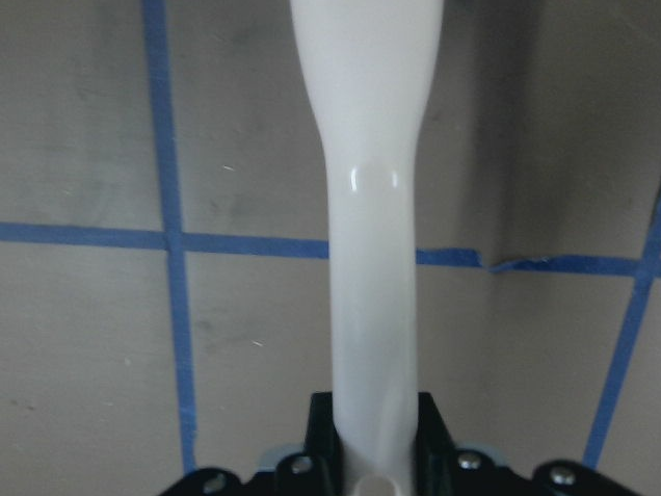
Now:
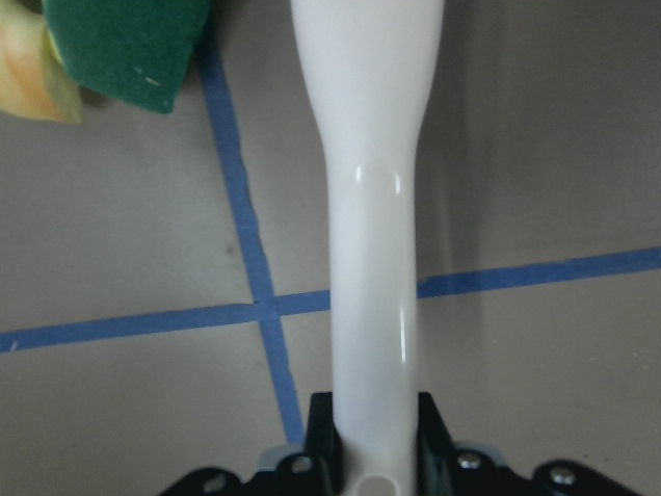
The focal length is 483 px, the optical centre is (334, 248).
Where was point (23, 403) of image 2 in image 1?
out of view
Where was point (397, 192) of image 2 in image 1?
moved
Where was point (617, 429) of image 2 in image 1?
[27, 378]
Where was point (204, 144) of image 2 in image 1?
out of view
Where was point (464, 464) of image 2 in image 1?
on the gripper
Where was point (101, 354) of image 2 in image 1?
out of view
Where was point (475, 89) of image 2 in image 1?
out of view
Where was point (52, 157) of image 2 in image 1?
out of view
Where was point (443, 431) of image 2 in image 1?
on the gripper
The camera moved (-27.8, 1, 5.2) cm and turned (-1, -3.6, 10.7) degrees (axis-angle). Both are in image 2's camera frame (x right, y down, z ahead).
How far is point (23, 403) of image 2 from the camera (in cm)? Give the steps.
In image 1: out of view, so can't triangulate
Estimated depth: about 23.3 cm
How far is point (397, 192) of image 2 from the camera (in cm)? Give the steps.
In image 1: it moved, so can't triangulate
Estimated depth: about 12.8 cm
